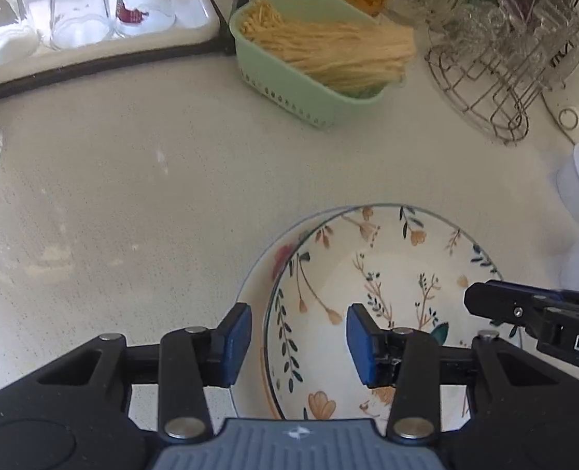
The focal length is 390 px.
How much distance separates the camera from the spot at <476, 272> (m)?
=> approximately 0.257 metres
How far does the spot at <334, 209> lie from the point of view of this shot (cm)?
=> approximately 29.6 centimetres
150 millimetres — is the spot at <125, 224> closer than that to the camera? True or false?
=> false
